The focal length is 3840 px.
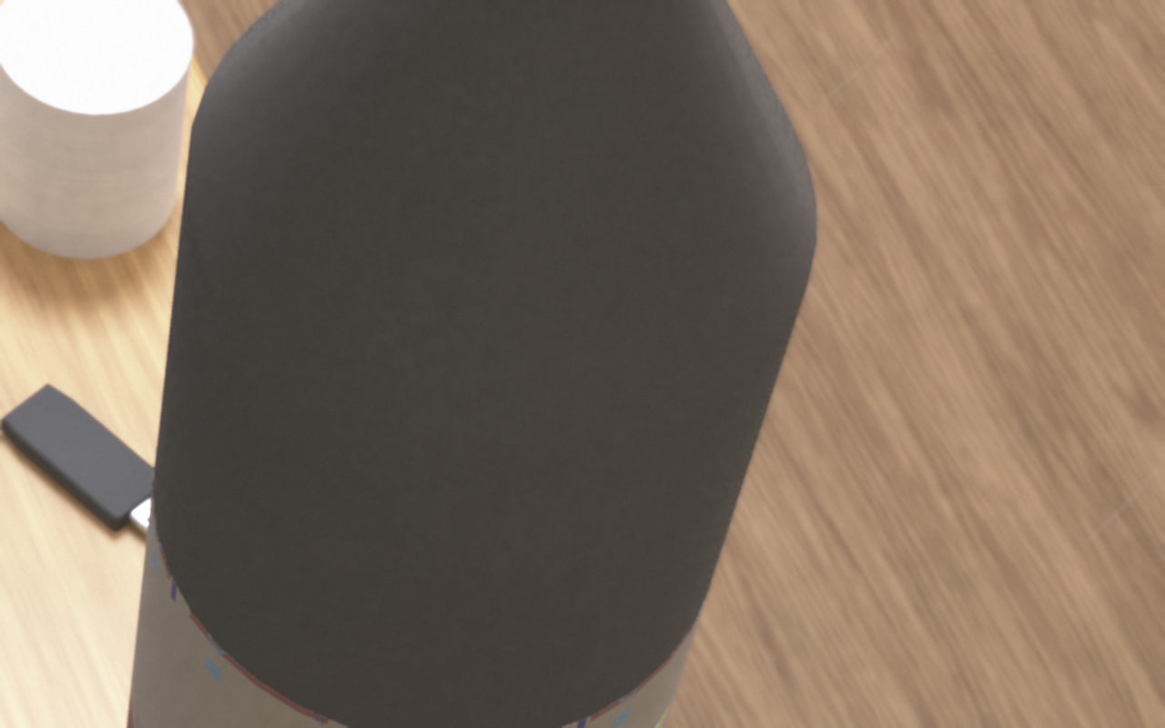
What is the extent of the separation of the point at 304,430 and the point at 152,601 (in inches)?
3.44

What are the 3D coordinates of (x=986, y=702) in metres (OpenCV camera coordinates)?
(0.195, 0.163, 1.859)

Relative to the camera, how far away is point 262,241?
508 millimetres

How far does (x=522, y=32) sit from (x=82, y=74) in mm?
306

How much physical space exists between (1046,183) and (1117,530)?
0.223m

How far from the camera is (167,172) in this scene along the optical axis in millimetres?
798

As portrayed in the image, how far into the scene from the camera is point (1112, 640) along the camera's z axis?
1891 mm

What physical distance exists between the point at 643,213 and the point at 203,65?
5.071 feet

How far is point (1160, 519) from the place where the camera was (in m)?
1.940

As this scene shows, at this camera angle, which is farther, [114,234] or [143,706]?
[114,234]

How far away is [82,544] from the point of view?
0.763m

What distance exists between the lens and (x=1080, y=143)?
2.082 m

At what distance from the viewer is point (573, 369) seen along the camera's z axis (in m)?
0.502

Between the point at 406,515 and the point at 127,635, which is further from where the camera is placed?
the point at 127,635

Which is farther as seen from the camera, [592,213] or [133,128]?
[133,128]

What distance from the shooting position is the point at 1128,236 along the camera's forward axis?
6.718 ft

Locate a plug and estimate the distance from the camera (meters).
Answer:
(82, 457), 0.768 meters

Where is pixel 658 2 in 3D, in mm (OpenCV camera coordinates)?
(10, -46, 486)
